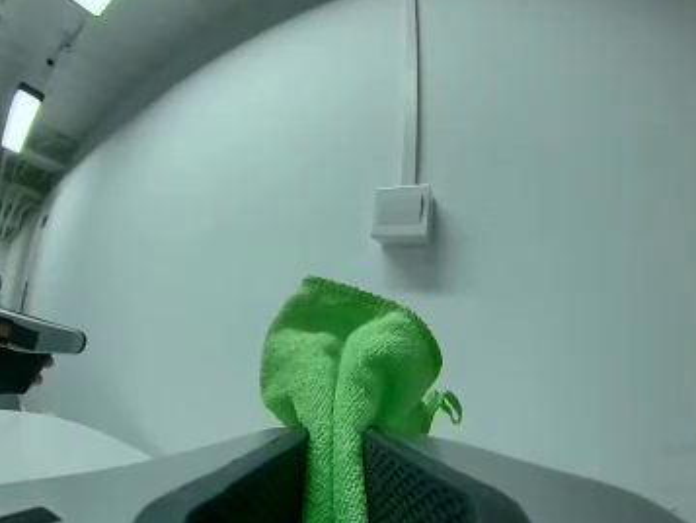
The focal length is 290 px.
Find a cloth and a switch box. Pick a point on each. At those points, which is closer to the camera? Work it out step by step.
Cloth: pixel (336, 475), depth ≈ 9.8 cm
Switch box: pixel (400, 211), depth ≈ 43.6 cm
Comparison: 9.8 < 43.6
Closer to the camera: cloth
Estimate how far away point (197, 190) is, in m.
0.78
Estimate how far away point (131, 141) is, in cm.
122.0
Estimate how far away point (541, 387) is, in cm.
33.5
